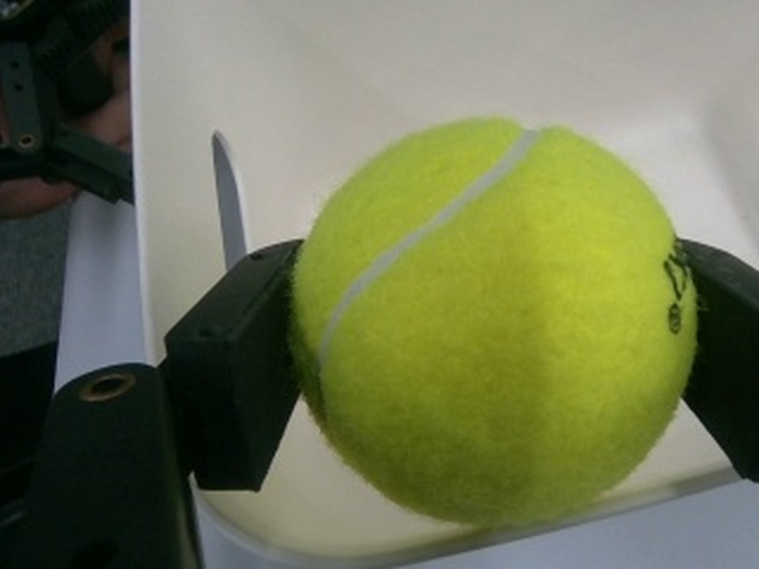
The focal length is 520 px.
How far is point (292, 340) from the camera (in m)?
0.09
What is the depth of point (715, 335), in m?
0.09
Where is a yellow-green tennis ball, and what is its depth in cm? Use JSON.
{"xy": [496, 318], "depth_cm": 7.0}
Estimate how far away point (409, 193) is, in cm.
7.6
